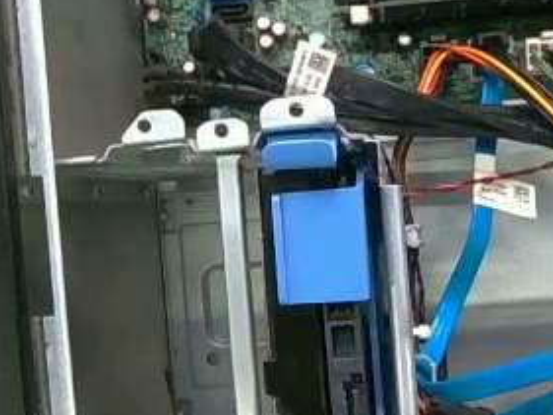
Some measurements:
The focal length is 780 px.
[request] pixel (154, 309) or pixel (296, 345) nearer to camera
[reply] pixel (296, 345)
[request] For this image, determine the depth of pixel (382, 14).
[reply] around 11.8 in
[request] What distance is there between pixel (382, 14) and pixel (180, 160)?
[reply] around 5.0 in
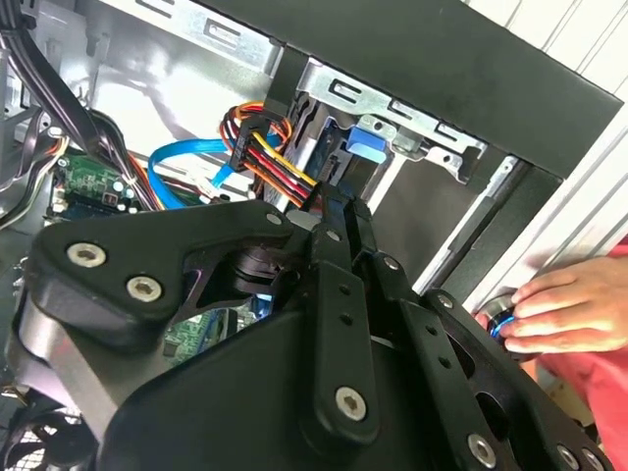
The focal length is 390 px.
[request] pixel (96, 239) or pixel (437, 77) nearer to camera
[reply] pixel (96, 239)
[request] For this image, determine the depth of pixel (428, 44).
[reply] around 5.3 in
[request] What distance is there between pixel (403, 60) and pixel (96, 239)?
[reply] around 4.5 in
